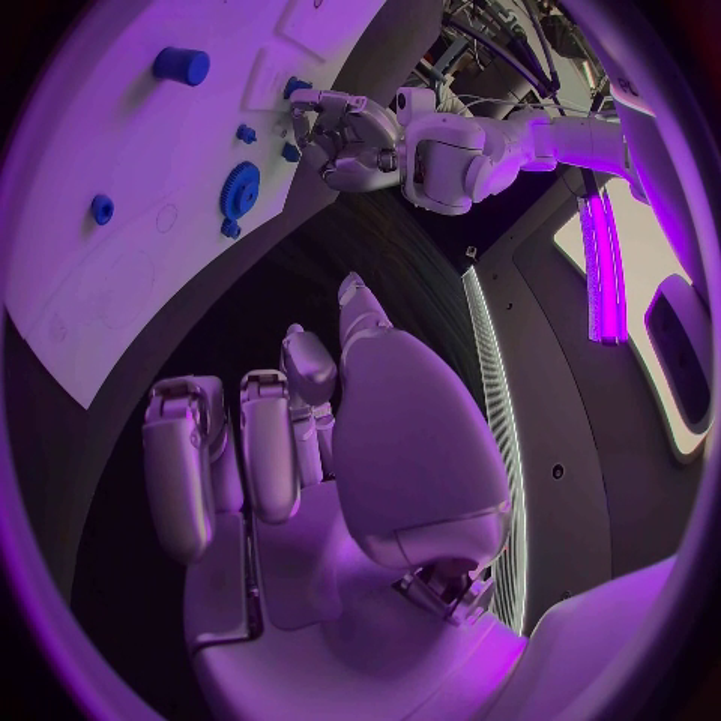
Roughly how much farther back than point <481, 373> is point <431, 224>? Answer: 0.91 m.
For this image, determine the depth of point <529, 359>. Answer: 1.28 m.
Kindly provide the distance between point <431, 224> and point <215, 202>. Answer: 3.03 m.
